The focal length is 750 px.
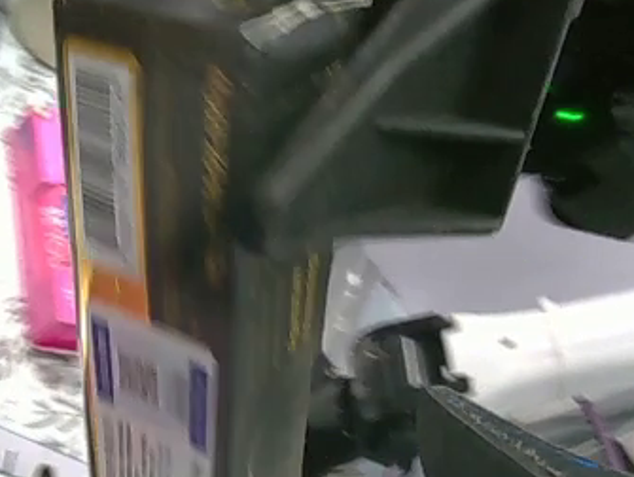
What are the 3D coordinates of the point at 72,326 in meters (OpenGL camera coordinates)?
(-0.141, -0.050, -0.412)

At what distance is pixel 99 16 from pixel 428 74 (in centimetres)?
6.8

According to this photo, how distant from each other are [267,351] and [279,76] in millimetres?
56

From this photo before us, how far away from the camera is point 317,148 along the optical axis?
136mm

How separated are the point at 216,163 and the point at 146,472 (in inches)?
3.15

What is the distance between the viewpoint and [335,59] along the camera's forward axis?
144mm

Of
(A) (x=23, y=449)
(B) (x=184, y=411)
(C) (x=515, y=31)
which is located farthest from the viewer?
(A) (x=23, y=449)

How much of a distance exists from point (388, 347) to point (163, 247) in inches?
14.83

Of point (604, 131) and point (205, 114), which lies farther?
point (604, 131)

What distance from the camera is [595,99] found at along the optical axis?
0.28 meters

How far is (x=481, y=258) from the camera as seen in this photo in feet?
2.60

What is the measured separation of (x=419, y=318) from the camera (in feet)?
1.67

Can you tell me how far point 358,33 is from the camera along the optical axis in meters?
0.15

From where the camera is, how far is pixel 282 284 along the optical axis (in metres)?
0.15

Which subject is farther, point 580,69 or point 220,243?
point 580,69

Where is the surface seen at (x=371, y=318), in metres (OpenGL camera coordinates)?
(0.053, -0.082, -0.761)

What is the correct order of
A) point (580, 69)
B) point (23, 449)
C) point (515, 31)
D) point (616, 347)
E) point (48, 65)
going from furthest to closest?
1. point (48, 65)
2. point (616, 347)
3. point (23, 449)
4. point (580, 69)
5. point (515, 31)

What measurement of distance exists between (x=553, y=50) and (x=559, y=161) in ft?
0.40

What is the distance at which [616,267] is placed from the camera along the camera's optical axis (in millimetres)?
751

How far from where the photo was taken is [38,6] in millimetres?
530

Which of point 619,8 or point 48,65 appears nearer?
point 619,8

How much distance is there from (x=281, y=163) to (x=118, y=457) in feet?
0.28

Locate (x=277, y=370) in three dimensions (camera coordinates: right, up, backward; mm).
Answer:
(-9, -28, -158)
